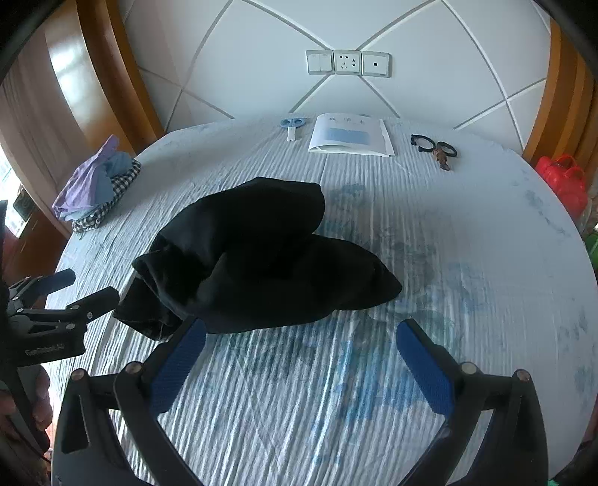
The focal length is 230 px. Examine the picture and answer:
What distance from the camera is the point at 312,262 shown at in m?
0.246

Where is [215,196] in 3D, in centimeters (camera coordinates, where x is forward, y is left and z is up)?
(20.0, 7.6, 5.1)

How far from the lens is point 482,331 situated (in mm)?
209

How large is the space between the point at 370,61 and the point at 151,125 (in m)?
0.811

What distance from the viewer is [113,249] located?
37.4cm

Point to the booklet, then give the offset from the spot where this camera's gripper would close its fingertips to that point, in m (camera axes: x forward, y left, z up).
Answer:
(350,135), offset (0.314, -0.113, 0.287)

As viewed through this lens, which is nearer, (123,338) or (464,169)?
(123,338)

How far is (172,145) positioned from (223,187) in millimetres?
364

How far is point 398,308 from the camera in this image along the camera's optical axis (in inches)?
9.79

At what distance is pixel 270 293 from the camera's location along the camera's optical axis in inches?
8.15

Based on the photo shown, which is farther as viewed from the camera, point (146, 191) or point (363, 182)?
point (146, 191)

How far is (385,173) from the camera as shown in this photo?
1.253ft

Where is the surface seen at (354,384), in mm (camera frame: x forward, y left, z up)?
(210, -60, -138)

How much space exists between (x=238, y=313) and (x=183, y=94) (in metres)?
0.878

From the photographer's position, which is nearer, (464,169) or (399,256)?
(399,256)

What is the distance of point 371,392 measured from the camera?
20.2 centimetres

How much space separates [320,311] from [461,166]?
436 millimetres

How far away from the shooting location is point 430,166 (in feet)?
1.263
